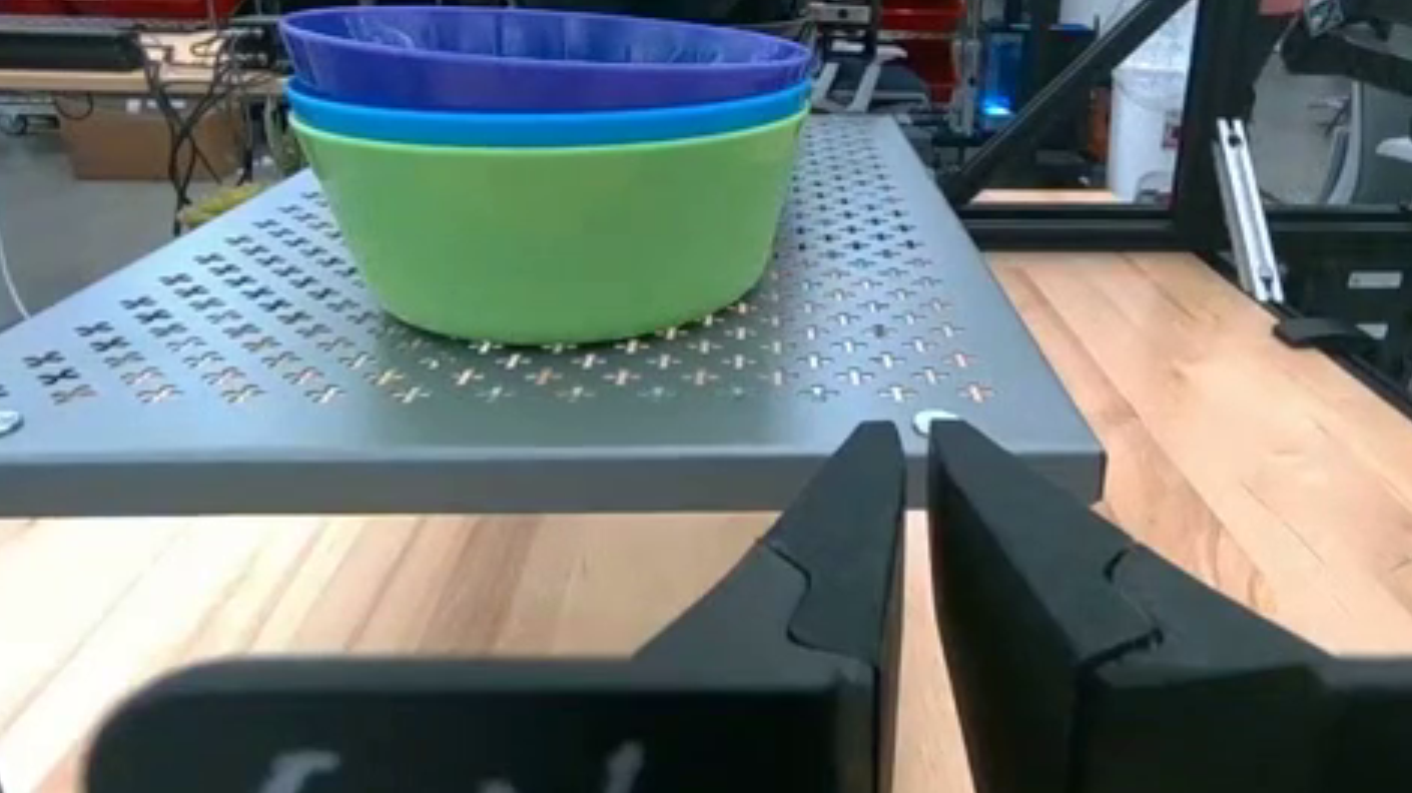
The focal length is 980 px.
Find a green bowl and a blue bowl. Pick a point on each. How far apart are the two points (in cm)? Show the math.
Green bowl: at (518, 244), depth ≈ 19.2 cm
Blue bowl: at (374, 124), depth ≈ 17.8 cm
Difference across the image ≈ 3.1 cm
Depth difference = 19.2 - 17.8 = 1.4 cm
Distance = √(difference across the image² + depth difference²) = √(3.1² + 1.4²) = 3.4 cm
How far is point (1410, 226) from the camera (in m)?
0.818
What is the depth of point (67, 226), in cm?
340.2
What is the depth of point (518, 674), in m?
0.035
